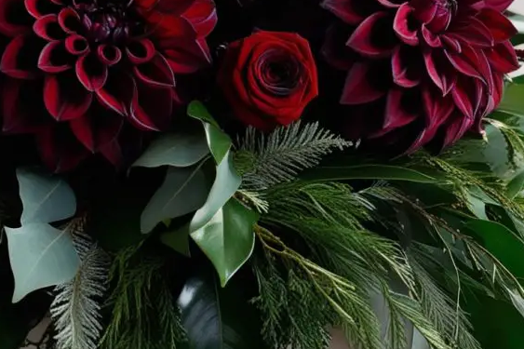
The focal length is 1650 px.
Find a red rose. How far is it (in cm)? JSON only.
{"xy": [268, 78], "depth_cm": 89.7}
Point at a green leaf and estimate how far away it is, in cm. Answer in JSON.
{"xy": [221, 339], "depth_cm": 93.7}
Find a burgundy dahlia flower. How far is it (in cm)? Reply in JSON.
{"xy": [89, 32], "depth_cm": 89.8}
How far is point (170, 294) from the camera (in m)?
0.939
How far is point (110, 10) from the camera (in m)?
0.911
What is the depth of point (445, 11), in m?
0.924
